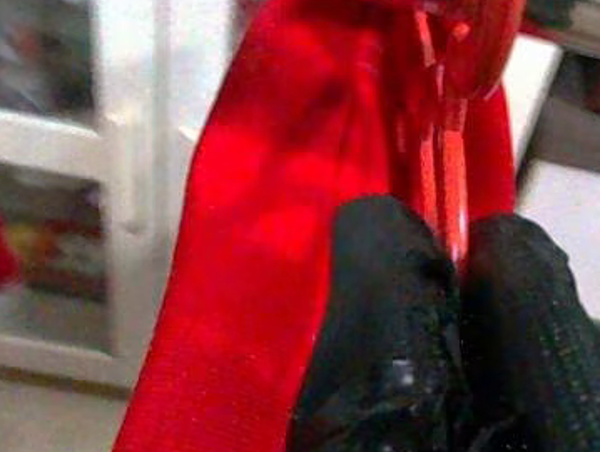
Checking: how far is the point at <477, 34> from the point at <238, 322>?
(a) 107 millimetres
(b) 73 millimetres
(c) 158 millimetres
(b) 73 millimetres
is the point at <141, 136> closer than 1000 millimetres to the camera
(a) Yes
(b) No
(a) Yes
distance the point at <164, 320> and the point at <503, 392>
(a) 148 millimetres
(b) 85 millimetres
(c) 49 millimetres
(b) 85 millimetres
Please tell me the depth of the point at <164, 320> as seen from the camera.
(a) 137 millimetres
(b) 261 millimetres
(a) 137 millimetres
Distance of the point at <363, 35> from the lens?
(a) 347 millimetres
(b) 99 millimetres
(c) 229 millimetres
(d) 151 millimetres
(d) 151 millimetres
whether the point at <503, 392> is farther from the viewer than the point at <238, 322>
(a) Yes
(b) No
(b) No
Distance of the point at <450, 370> from camera < 30 millimetres?
(a) No
(b) Yes
(a) No
